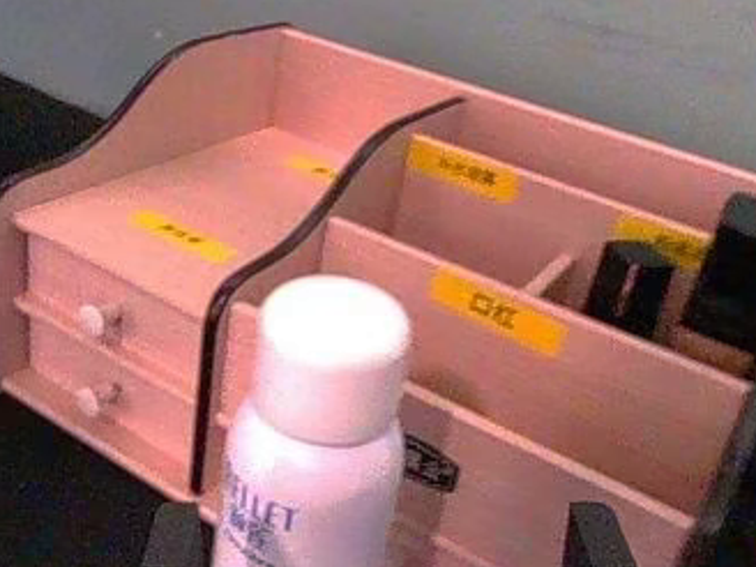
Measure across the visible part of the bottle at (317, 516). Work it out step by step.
Real span ≈ 4.0 cm
Edge pixels: (223, 504), (387, 526)
Span in the image = √((387 - 223)² + (526 - 504)²) = 165 px
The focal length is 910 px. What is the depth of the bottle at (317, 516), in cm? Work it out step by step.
Distance = focal length × real span / span in the image = 910 × 4.0 / 165 = 22.1 cm
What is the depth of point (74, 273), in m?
0.35
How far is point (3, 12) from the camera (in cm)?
73.7
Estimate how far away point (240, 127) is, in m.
0.47
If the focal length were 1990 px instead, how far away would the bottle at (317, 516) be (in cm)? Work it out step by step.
Distance = focal length × real span / span in the image = 1990 × 4.0 / 165 = 48.2 cm
